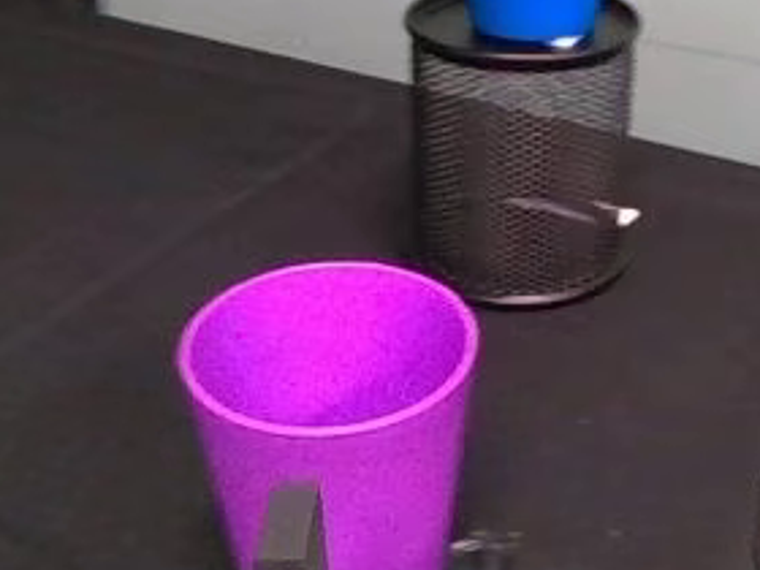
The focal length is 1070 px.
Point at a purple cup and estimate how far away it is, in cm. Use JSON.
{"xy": [329, 370], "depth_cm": 26.6}
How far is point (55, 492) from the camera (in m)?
0.299
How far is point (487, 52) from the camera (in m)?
0.348
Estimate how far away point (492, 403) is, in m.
0.339
